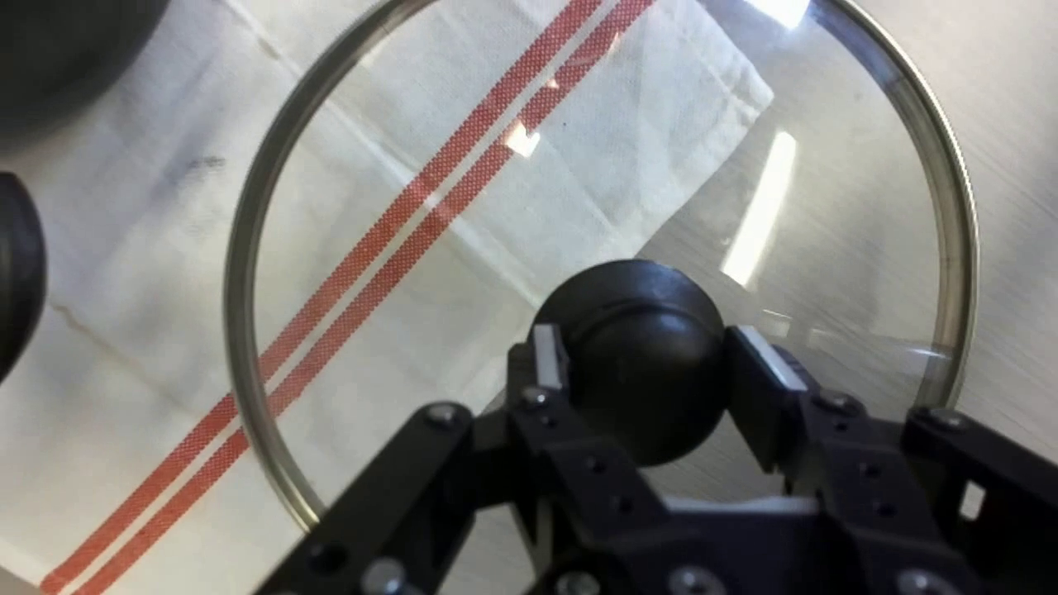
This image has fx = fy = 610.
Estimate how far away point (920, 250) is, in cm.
27.5
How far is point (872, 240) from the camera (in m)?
0.273
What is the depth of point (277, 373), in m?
0.279
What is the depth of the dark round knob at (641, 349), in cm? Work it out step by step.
Real size ≈ 5.5 cm
Edges: (601, 264), (689, 450)
Size in pixels = √((689 - 601)² + (450 - 264)²) = 206 px
Depth = focal length · real size / size in pixels = 610 · 5.5 / 206 = 16.3 cm
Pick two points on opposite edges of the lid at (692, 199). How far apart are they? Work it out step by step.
Real size ≈ 24.2 cm
Edges: (226, 286), (958, 150)
Size in pixels = √((958 - 226)² + (286 - 150)²) = 745 px
